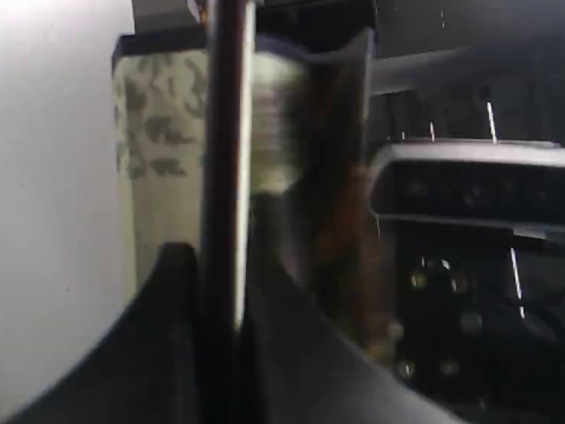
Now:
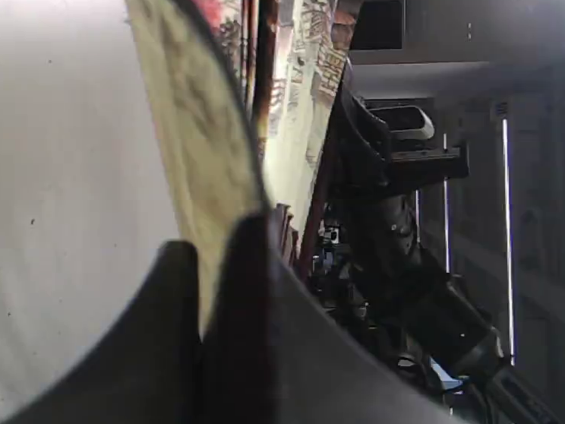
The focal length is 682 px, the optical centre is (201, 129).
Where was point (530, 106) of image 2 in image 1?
[512, 87]
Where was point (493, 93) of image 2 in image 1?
[474, 79]
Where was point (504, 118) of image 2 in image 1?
[488, 101]
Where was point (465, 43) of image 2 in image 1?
[439, 33]
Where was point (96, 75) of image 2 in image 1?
[18, 102]
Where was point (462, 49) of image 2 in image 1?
[438, 39]
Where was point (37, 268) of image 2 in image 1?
out of view
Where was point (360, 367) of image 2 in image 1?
on the gripper
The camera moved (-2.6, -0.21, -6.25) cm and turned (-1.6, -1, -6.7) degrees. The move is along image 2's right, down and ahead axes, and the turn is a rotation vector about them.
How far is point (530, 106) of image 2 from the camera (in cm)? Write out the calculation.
Match in image 1: (512, 87)
Lens distortion: small
Without the rotation = (512, 87) rotated by (1.6, 1, 6.7) degrees = (531, 105)
Parallax in x = 531 - 530 = 1 px, too small to triangulate
Depth: about 525.1 cm
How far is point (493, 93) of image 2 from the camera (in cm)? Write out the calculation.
Match in image 1: (474, 79)
Lens distortion: small
Without the rotation = (474, 79) rotated by (1.6, 1, 6.7) degrees = (494, 93)
Parallax in x = 494 - 493 = 1 px, too small to triangulate
Depth: about 565.3 cm
